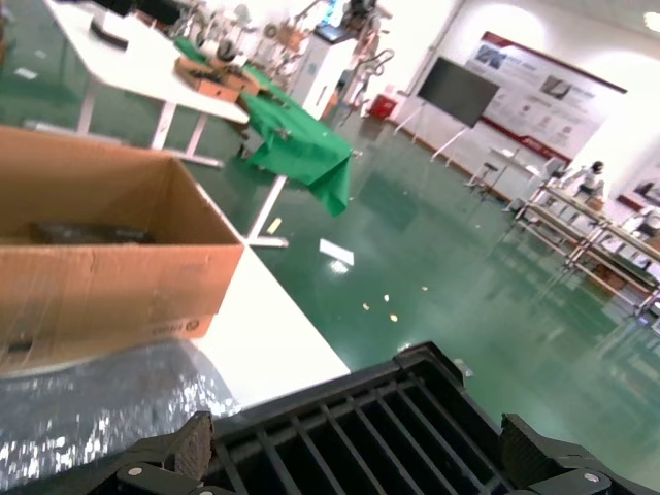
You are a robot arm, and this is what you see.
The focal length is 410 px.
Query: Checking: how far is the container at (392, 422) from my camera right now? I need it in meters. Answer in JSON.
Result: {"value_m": 0.434}
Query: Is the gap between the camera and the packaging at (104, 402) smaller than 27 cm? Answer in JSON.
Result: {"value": false}
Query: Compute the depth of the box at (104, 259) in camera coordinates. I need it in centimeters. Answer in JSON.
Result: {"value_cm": 39.2}
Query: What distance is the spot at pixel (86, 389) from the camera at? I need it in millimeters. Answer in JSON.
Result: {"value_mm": 432}
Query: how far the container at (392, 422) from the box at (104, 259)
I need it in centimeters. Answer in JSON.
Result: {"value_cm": 33.9}
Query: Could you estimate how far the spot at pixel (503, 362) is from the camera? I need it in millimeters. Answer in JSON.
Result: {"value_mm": 2528}
